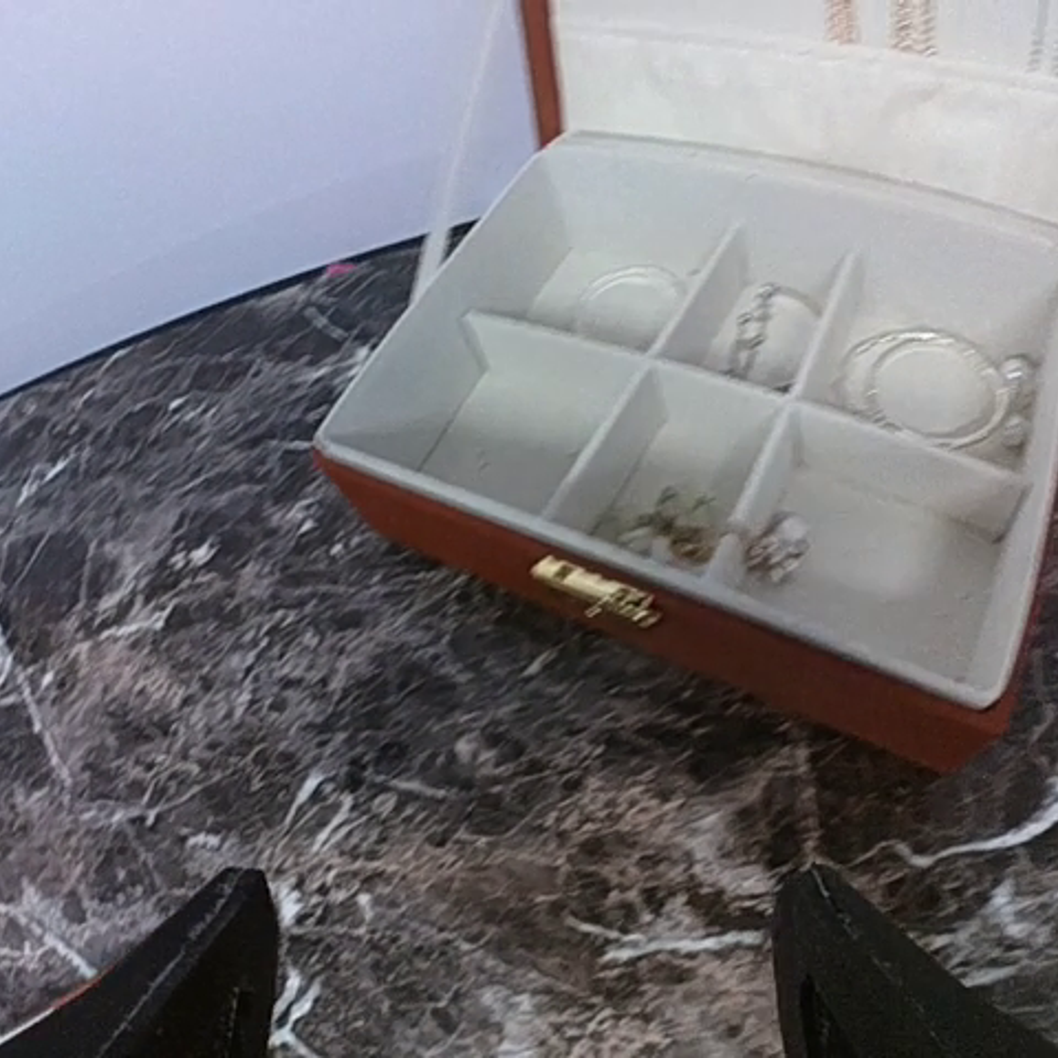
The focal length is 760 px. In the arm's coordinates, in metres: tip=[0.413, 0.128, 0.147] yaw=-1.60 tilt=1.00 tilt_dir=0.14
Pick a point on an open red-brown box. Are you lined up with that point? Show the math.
Open red-brown box: at (719, 640)
Where the gripper would land if lowered vertically: (641, 921)
Gap right in the image ≈ 0.030 m
Gap up in the image ≈ 0.073 m
Image right, in the arm's axes = (cos(yaw), sin(yaw)) = (cos(-1.60), sin(-1.60)) = (-0.029, -1.000)
Image up, in the arm's axes = (-sin(yaw), cos(yaw)) = (1.000, -0.029)
Move = gap right × image right + gap up × image up = 0.030 × (-0.029, -1.000) + 0.073 × (1.000, -0.029) = (0.072, -0.032) m
Goal = tip + move = (0.413, 0.128) + (0.072, -0.032) = (0.485, 0.096) m
Length of the move = √(0.072² + (-0.032)²) = 0.079 m
Lined up (within 0.02 m)? 0.079 ≥ 0.02, so no
